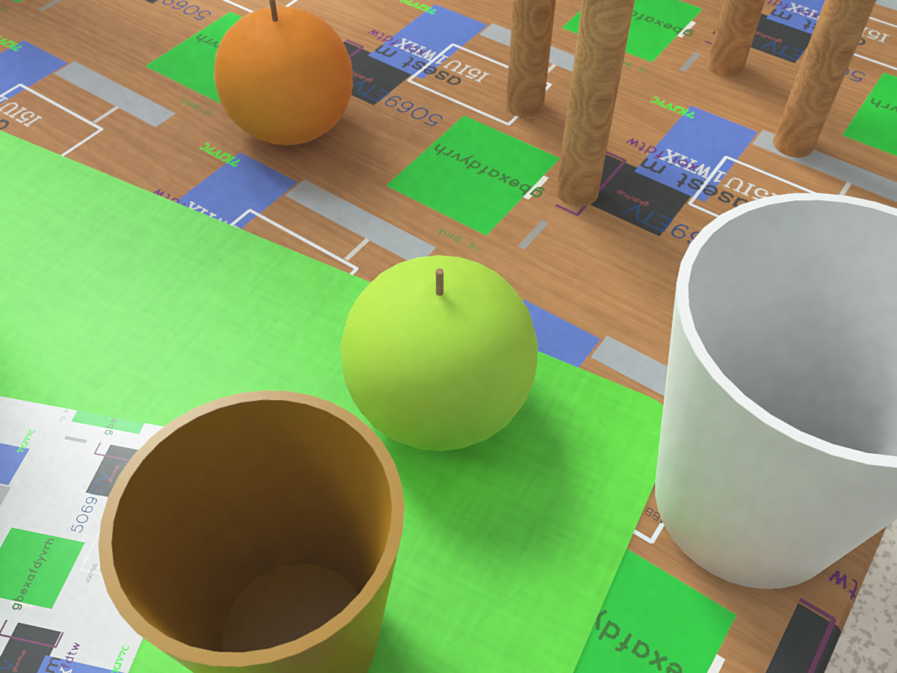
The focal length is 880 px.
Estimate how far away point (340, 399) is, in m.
0.331
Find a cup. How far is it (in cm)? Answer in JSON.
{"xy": [803, 362], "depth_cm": 29.5}
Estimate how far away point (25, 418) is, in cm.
32.5
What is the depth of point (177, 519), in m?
0.240
